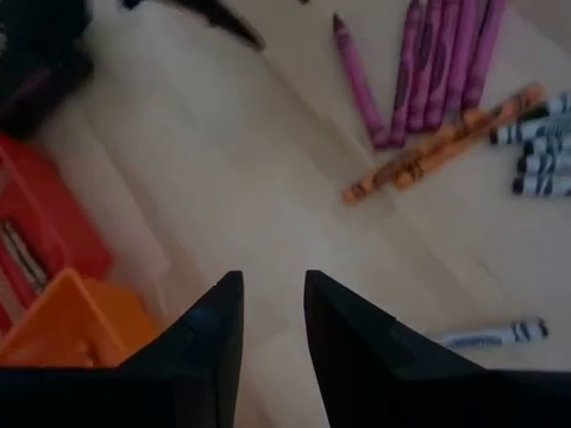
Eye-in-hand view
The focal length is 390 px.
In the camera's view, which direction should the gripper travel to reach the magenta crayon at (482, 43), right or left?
right
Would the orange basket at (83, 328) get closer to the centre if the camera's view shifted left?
yes
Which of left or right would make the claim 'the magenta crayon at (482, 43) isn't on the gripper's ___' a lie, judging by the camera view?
right
